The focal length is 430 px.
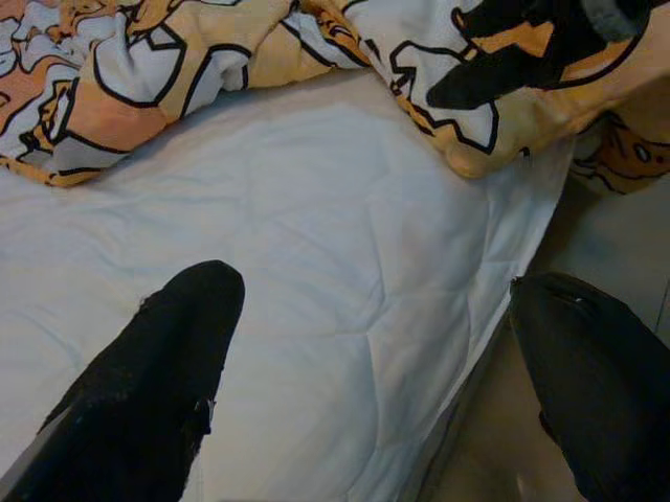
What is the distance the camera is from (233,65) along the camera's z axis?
0.395 metres

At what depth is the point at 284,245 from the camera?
0.345 m

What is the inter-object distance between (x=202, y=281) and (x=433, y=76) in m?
0.349

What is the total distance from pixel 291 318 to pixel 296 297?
0.66 inches

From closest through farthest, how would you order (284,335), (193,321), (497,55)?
(193,321) < (497,55) < (284,335)

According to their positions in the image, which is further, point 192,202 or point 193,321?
point 192,202

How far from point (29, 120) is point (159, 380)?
0.560m

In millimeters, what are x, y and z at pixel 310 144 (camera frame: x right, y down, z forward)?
(-26, -101, 393)

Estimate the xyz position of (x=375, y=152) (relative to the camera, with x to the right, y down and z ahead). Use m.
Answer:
(0.032, -0.090, 0.376)

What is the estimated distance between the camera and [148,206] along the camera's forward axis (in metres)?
0.395

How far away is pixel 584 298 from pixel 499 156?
30.7 centimetres

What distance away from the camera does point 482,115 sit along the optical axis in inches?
14.25

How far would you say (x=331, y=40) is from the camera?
1.323 feet

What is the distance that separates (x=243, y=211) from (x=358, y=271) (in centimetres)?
11.5

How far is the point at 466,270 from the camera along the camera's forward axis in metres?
0.365

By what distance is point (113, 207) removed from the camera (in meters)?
0.404

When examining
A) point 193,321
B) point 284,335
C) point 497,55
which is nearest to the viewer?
point 193,321

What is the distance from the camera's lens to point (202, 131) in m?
0.432

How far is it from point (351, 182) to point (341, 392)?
0.563 ft

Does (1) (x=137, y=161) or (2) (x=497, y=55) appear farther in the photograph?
(1) (x=137, y=161)

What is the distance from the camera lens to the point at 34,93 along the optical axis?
523 mm

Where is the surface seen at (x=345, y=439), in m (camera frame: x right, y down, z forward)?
(0.005, 0.125, 0.289)

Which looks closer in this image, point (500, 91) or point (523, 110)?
point (500, 91)
